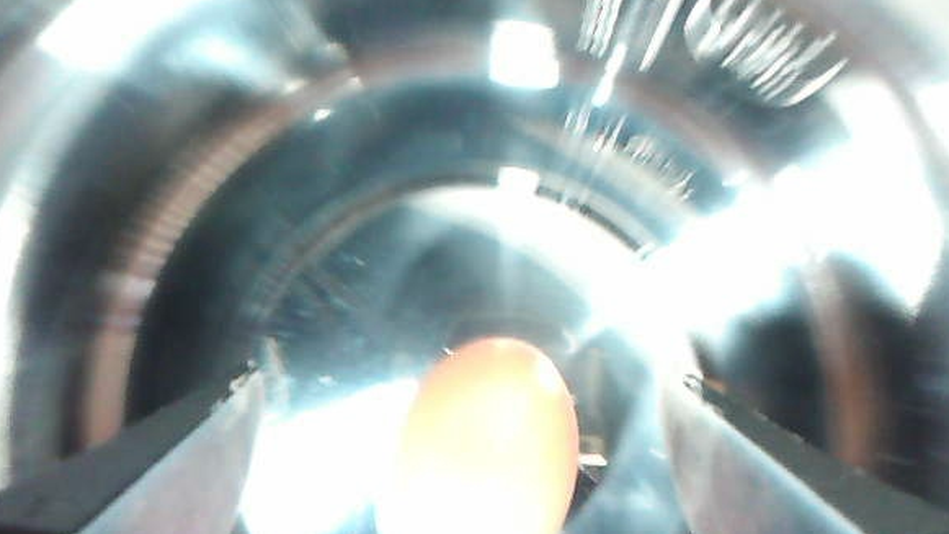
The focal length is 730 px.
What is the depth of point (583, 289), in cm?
22.4
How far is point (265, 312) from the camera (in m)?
0.222
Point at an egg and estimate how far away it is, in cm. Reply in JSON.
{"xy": [477, 492], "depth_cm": 19.3}
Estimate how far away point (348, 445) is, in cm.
21.9
